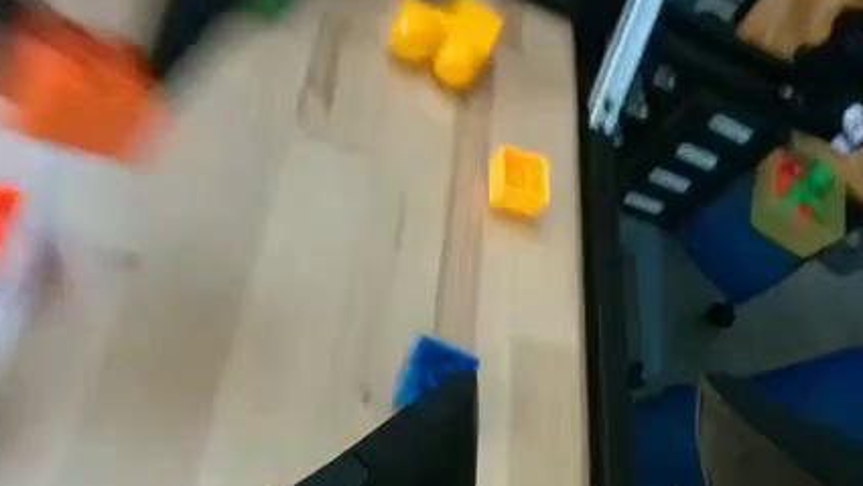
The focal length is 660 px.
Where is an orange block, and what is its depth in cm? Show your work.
Pixel: (516, 167)
Edges: (519, 149), (519, 214)
Apparent size = 214 - 149 = 65 px
True size: about 4.0 cm
Depth = focal length * true size / apparent size = 660 * 4.0 / 65 = 40.6 cm
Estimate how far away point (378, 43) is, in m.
0.425
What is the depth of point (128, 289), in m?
0.285
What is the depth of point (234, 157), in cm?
34.0
